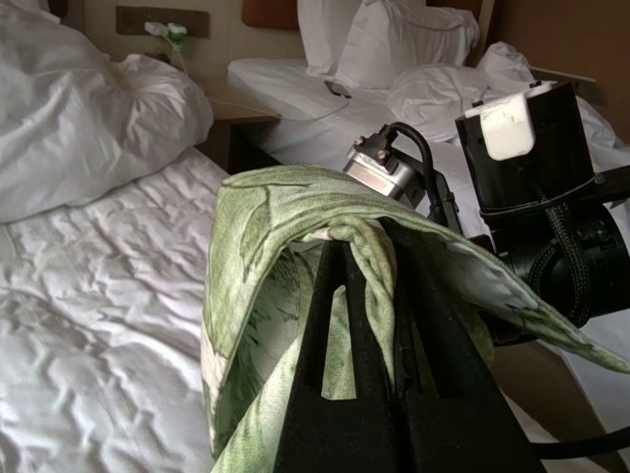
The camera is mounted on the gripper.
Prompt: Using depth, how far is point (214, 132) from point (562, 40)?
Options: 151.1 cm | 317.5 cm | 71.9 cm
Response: 151.1 cm

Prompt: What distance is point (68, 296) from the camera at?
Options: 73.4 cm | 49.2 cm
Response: 73.4 cm

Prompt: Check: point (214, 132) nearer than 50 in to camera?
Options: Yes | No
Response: No

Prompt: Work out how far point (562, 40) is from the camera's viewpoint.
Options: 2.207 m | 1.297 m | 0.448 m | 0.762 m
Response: 2.207 m

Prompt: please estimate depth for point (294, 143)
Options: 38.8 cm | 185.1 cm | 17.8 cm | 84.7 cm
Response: 185.1 cm

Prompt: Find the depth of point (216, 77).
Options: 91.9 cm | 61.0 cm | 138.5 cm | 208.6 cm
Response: 208.6 cm

